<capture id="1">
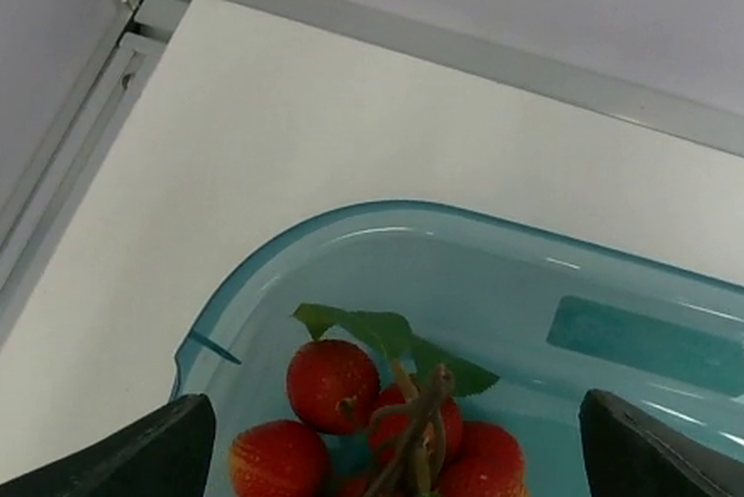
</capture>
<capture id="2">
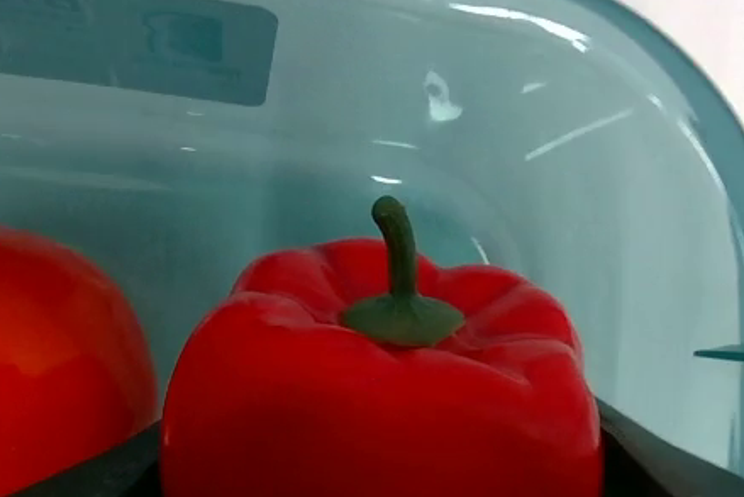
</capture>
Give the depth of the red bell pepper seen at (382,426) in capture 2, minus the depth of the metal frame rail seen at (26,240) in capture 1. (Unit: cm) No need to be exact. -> -27 centimeters
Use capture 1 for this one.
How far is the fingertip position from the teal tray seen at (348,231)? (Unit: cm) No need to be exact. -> Roughly 11 centimeters
